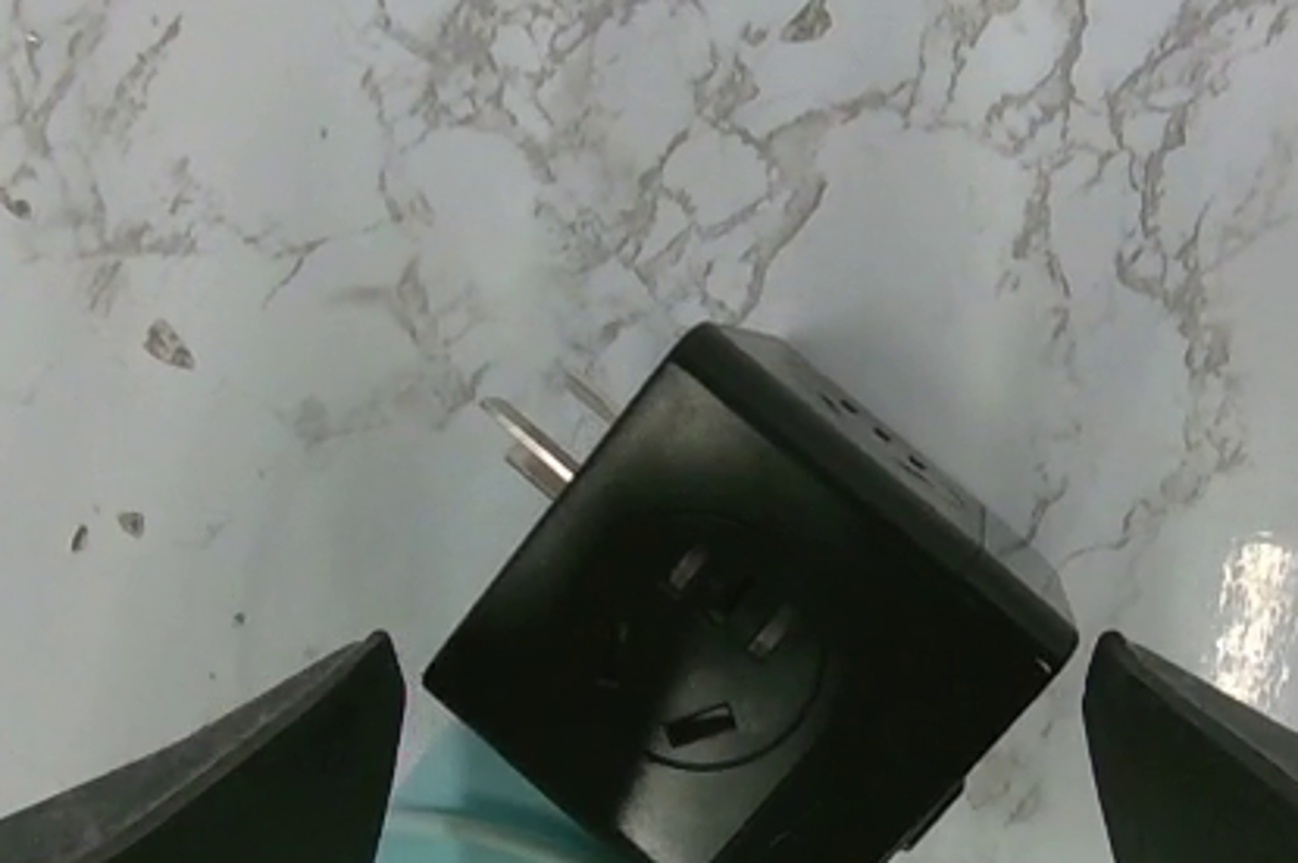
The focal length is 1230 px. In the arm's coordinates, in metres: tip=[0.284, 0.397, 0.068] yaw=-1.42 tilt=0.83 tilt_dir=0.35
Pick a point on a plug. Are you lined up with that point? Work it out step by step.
Plug: pixel (755, 642)
Where the gripper would land if it went straight down: (738, 673)
Offset right in the picture ≈ 0.003 m
Offset up in the picture ≈ 0.005 m
Picture right, in the arm's axes = (cos(yaw), sin(yaw)) = (cos(-1.42), sin(-1.42)) = (0.150, -0.989)
Picture up, in the arm's axes = (-sin(yaw), cos(yaw)) = (0.989, 0.150)
Move = offset right × picture right + offset up × picture up = 0.003 × (0.150, -0.989) + 0.005 × (0.989, 0.150) = (0.005, -0.002) m
Goal = tip + move = (0.284, 0.397) + (0.005, -0.002) = (0.289, 0.395) m
Length of the move = √(0.005² + (-0.002)²) = 0.005 m
Lined up (within 0.02 m)? 0.005 < 0.02, so yes
